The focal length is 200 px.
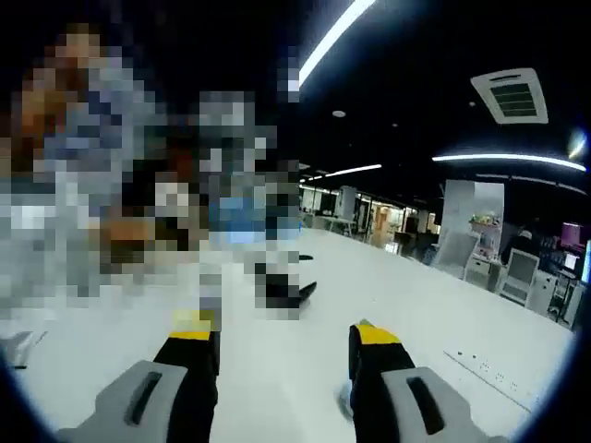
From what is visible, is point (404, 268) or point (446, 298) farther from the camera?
point (404, 268)

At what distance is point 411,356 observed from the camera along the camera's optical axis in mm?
199

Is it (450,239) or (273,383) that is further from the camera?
(450,239)

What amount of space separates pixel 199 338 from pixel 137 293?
0.293 meters

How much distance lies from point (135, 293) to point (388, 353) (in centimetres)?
37.3

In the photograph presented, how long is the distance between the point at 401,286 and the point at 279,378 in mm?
482

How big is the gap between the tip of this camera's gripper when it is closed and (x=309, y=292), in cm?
22.2

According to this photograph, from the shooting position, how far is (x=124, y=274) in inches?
11.95

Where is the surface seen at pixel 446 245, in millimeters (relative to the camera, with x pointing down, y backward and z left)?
(91, -1030, -1112)

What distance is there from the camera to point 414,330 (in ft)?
0.870

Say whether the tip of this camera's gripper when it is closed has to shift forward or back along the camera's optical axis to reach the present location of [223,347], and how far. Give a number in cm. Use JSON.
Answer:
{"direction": "forward", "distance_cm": 7.6}

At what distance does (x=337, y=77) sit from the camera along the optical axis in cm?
182.2

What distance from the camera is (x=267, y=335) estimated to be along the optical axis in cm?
24.6

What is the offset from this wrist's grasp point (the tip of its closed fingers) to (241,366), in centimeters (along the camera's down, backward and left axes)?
(9.5, -5.0, 6.3)

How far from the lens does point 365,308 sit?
1.168 feet

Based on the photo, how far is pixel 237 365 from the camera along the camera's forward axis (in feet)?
0.587

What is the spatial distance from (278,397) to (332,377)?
6.9 centimetres

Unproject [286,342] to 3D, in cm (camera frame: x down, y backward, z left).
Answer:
(14.9, -23.5, 0.1)

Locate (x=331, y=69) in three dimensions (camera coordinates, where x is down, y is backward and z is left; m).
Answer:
(-1.971, -1.688, -0.533)

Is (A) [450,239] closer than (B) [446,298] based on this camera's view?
No

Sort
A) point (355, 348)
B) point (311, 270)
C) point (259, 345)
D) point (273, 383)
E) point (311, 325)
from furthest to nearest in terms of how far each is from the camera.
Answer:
point (311, 270)
point (311, 325)
point (259, 345)
point (273, 383)
point (355, 348)

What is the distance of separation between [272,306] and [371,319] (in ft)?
0.606

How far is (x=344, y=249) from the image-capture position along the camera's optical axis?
3.202 ft

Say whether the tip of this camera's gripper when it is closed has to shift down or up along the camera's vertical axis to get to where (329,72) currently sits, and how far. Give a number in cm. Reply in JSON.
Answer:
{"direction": "up", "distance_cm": 203.1}

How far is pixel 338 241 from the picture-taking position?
121.8 cm

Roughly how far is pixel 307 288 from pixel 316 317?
5.7 cm

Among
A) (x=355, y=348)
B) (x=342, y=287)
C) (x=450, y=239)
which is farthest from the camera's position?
(x=450, y=239)
